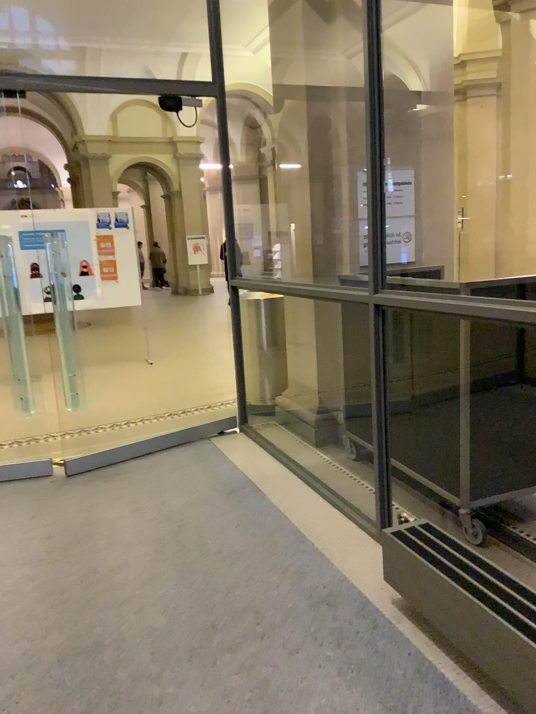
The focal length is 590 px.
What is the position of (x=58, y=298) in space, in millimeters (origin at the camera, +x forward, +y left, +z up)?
(3602, 1266, 309)

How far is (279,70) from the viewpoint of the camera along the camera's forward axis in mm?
4125

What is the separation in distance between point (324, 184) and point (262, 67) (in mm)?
1218

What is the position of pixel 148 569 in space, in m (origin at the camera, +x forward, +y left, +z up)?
(2.61, 0.52, -0.97)

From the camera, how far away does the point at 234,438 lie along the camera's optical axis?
14.3 feet

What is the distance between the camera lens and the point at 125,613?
2295mm

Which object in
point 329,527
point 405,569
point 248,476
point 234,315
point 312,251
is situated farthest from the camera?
point 234,315

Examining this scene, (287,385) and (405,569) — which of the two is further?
(287,385)

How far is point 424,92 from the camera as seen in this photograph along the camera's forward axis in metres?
3.95

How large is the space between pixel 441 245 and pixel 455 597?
2.96 metres

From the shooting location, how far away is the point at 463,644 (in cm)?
186

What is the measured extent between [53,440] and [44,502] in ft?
3.56

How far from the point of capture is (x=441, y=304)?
6.88ft

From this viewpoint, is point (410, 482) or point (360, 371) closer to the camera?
point (410, 482)

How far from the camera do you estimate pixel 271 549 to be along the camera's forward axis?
2.72 m

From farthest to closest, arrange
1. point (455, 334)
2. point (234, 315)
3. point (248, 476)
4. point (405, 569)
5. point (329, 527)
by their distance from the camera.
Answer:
point (234, 315) > point (248, 476) > point (329, 527) > point (455, 334) > point (405, 569)

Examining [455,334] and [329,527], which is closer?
[455,334]

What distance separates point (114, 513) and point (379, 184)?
2.17 m

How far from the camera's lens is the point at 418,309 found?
7.23 ft

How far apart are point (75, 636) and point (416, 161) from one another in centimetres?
341

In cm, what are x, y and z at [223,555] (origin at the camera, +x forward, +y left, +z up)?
(269, 20, -94)

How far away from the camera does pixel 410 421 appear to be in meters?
3.03

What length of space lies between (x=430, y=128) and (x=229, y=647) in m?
3.48
